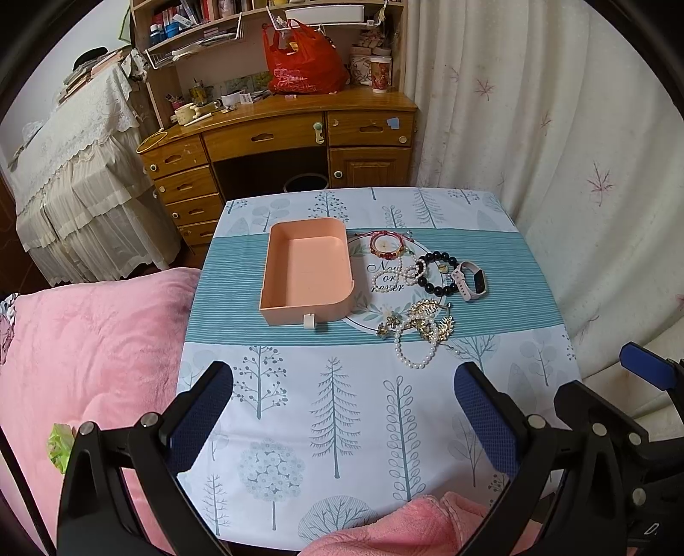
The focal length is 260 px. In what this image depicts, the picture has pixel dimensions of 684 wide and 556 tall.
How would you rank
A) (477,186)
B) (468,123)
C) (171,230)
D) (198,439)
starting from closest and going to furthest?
(198,439) < (468,123) < (477,186) < (171,230)

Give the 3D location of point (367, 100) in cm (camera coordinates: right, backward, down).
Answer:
(10.3, -81.9, -72.9)

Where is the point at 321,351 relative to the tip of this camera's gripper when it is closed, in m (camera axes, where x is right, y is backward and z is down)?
(-0.027, -0.230, 0.051)

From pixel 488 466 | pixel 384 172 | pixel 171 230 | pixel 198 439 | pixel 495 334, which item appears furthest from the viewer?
pixel 171 230

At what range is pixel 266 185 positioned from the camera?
141.6cm

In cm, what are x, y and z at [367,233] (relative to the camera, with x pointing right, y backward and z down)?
(5.1, -48.2, -10.6)

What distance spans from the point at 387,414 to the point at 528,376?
232 millimetres

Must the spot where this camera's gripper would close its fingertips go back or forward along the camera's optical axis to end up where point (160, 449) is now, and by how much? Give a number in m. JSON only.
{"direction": "back", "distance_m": 0.074}

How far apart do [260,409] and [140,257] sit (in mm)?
1408

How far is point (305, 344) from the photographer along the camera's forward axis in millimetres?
367

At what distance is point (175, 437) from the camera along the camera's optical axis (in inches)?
2.42

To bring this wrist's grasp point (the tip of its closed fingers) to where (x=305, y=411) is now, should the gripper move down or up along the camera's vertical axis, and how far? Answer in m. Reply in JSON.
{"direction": "down", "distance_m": 0.122}

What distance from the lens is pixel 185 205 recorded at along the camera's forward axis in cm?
107.4

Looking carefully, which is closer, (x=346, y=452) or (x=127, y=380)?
(x=346, y=452)

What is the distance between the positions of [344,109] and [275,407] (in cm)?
94.6

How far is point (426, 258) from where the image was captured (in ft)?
1.44

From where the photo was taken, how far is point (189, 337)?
37.5cm

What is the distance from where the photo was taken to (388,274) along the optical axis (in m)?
0.43

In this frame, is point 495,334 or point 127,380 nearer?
point 495,334

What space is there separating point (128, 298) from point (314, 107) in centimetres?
88.0

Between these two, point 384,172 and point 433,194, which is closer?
point 433,194

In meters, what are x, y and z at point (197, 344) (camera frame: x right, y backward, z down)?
(-0.228, -0.368, 0.086)

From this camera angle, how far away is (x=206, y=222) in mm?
1184

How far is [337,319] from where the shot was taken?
385mm

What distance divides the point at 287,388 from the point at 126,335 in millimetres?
526

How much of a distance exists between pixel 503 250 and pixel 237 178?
3.968 ft

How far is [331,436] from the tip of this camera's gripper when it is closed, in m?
0.22
